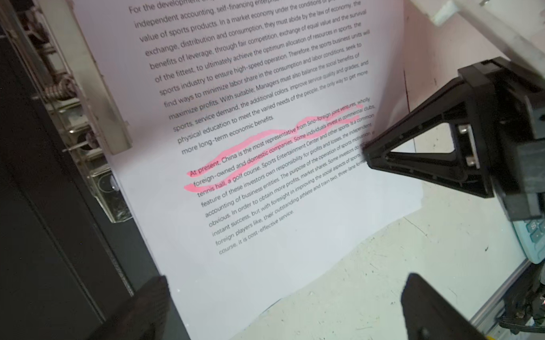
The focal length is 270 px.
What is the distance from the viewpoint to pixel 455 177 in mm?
179

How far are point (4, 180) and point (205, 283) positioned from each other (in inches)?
4.51

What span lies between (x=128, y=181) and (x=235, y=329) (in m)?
0.12

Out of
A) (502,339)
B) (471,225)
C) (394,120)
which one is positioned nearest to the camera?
(394,120)

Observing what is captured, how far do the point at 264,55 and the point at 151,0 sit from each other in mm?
65

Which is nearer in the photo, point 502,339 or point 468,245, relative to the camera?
point 468,245

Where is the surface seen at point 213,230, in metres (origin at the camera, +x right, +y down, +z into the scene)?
(-0.037, 0.034, 0.172)

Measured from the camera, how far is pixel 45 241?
0.14 metres

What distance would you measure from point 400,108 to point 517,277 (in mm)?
340

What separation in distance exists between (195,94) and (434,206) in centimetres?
24.7

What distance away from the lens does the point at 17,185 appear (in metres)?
0.13

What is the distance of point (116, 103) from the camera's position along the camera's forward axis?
0.13m

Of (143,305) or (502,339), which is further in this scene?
(502,339)

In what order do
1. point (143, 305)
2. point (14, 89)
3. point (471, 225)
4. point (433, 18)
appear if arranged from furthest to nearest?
1. point (471, 225)
2. point (433, 18)
3. point (14, 89)
4. point (143, 305)

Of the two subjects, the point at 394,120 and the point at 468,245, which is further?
the point at 468,245

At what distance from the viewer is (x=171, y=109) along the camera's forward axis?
0.479 feet

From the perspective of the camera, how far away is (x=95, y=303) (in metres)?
0.16

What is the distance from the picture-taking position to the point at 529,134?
13.2 centimetres

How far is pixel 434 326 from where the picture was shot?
0.259 feet

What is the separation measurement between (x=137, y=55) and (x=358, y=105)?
0.15 m

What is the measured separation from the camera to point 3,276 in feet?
0.45

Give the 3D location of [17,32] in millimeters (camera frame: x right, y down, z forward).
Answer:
(-110, -56, 113)

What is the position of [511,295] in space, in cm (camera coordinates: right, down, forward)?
(32.1, 15.6, 36.3)
